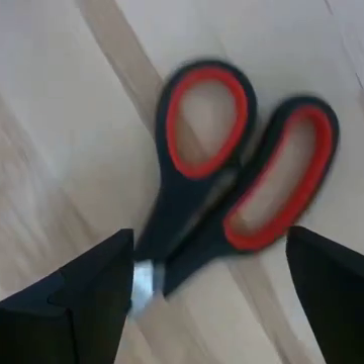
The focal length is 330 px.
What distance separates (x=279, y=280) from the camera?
0.15 meters

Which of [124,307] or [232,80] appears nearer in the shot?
[124,307]

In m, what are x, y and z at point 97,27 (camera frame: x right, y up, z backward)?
(-0.035, 0.064, -0.135)

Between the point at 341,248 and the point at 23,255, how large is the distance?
12.7 centimetres

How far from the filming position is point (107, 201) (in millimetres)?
143

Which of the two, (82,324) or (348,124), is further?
(348,124)

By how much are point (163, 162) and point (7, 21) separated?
86 mm

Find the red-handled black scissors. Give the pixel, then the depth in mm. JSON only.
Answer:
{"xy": [232, 173], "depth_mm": 144}

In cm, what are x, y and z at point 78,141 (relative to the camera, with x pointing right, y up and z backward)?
(-4.4, 1.8, -14.0)

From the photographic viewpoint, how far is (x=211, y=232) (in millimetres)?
143

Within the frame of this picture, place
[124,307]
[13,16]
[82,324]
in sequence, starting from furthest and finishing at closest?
[13,16] → [124,307] → [82,324]

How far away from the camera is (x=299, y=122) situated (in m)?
0.14

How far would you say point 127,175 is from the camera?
143mm

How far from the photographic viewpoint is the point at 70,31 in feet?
0.44

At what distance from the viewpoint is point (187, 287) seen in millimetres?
150

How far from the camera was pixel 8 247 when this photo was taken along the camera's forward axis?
143 millimetres

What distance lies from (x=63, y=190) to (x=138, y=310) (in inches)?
2.52

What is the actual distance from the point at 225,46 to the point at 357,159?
7.8cm
